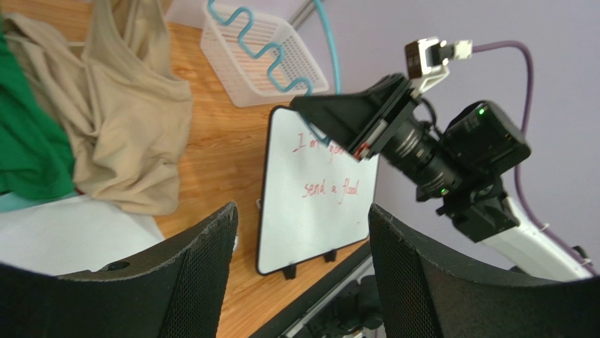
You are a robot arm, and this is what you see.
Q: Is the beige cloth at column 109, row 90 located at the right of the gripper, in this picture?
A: No
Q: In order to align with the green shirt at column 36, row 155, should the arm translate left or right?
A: left
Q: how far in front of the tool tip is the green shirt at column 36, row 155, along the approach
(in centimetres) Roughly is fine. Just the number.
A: 17
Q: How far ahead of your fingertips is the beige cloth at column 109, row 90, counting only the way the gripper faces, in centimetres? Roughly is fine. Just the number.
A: 29
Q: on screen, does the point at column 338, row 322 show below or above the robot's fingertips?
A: Below
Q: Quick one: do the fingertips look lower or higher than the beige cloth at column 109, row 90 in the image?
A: Lower
